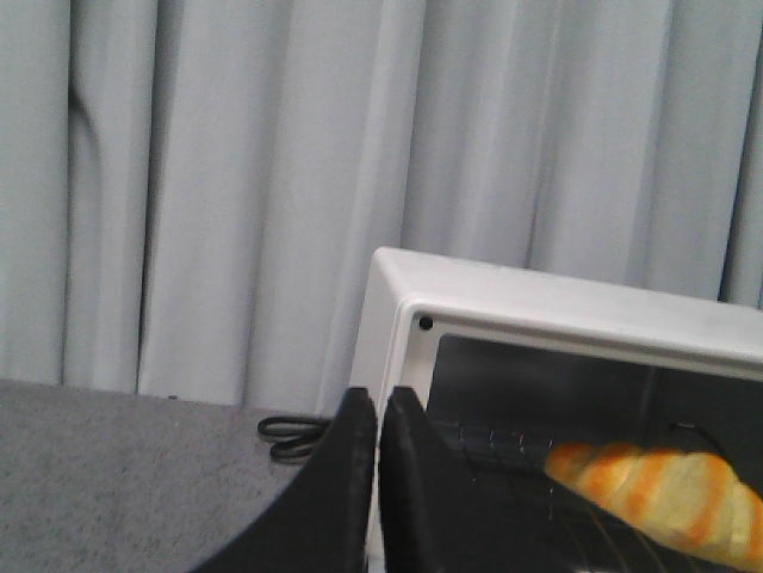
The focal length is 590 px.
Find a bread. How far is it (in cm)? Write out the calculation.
Position in the image: (662, 503)
Edge pixels: (647, 537), (674, 451)
Apparent size = sqrt((674 - 647)**2 + (537 - 451)**2) = 90 px
True size ~ 5.5 cm
Distance from the camera = focal length * true size / apparent size = 590 * 5.5 / 90 = 36.1 cm
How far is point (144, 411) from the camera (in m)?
0.584
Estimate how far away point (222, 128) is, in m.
0.575
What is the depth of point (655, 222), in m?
0.640
